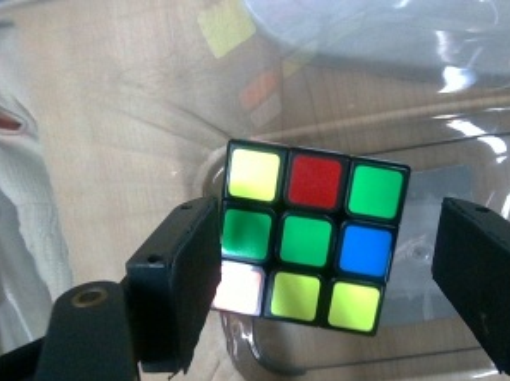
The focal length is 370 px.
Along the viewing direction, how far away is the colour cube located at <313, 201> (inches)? approx. 3.6 in
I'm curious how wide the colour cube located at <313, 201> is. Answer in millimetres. approx. 43 mm
